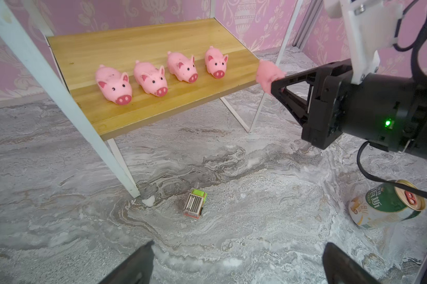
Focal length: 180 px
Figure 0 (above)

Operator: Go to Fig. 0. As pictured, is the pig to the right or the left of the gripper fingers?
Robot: left
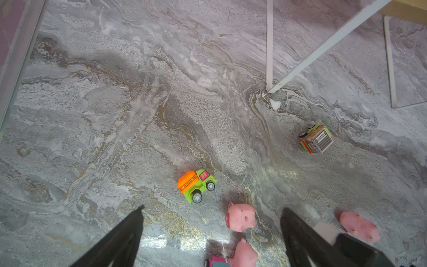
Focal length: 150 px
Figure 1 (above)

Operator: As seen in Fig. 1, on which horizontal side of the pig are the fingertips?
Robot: left
